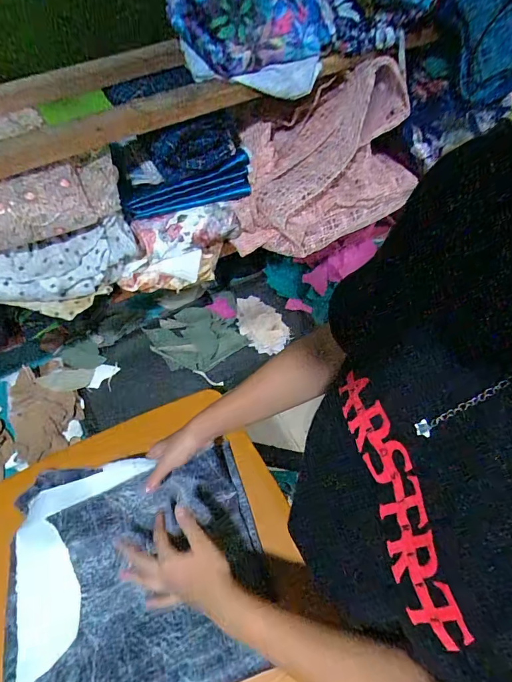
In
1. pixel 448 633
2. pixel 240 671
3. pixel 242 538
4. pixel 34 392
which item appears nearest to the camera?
pixel 448 633

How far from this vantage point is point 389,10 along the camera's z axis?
0.50 metres

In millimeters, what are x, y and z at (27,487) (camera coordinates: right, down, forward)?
(-366, 235, 613)

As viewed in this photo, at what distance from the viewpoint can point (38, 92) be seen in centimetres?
51.7

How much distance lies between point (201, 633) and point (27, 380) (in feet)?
1.86

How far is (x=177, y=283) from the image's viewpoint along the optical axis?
2.089ft

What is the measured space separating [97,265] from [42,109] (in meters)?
0.21

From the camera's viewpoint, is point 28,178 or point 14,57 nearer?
point 28,178

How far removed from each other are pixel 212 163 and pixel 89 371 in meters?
0.48

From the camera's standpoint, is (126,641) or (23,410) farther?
(23,410)

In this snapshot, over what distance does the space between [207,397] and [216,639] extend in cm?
35.6

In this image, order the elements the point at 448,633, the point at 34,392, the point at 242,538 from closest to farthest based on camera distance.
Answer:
the point at 448,633 < the point at 242,538 < the point at 34,392

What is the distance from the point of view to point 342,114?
0.60 m

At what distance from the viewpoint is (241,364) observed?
2.708 ft

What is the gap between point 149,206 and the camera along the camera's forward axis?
22.62 inches

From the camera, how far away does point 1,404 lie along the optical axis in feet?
2.61

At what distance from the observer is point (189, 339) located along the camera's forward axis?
0.83m

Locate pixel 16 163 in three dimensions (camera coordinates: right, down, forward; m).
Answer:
(-0.264, -0.196, 0.443)

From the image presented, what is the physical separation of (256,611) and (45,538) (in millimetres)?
364

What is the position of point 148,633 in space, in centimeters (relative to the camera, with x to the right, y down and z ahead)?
(-13.6, 36.9, 47.4)

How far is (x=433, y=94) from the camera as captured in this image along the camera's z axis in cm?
67.0

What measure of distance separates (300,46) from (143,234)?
0.31m

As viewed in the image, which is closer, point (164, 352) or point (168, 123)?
point (168, 123)
